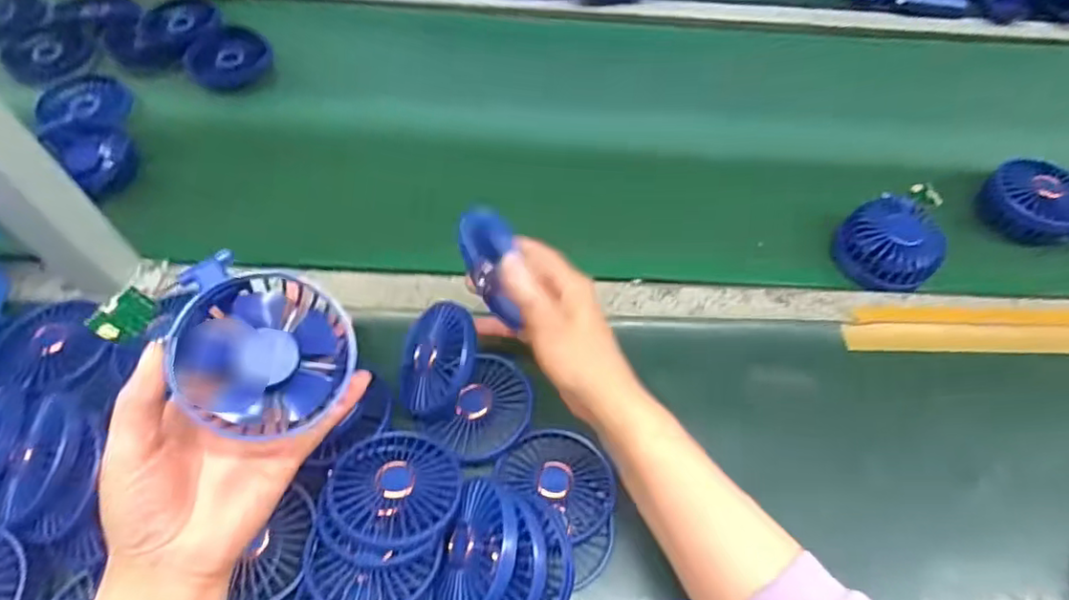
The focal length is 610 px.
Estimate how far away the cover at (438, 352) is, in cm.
46.2
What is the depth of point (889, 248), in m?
0.546
